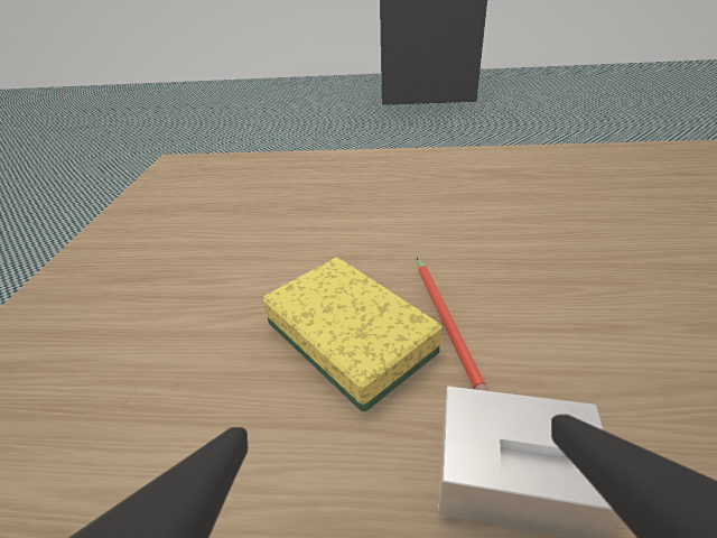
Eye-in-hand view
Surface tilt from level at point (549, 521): 90 deg
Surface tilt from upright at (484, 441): 90 deg
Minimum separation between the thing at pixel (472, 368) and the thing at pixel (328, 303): 9 mm
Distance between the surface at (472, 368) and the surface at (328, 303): 95 mm
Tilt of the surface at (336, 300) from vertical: 90 deg
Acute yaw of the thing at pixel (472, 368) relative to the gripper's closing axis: 82 deg
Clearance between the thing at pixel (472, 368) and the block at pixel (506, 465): 8 mm
